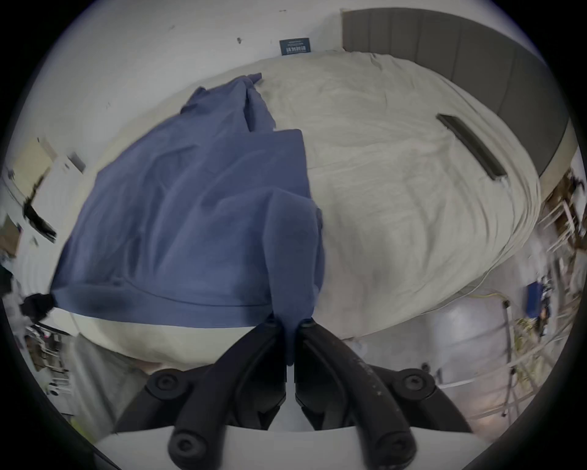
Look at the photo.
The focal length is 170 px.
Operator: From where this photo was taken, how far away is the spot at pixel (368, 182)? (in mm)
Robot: 143 millimetres
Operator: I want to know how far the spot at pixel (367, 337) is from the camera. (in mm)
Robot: 104 millimetres
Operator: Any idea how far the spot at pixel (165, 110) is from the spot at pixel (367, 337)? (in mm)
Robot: 750 millimetres
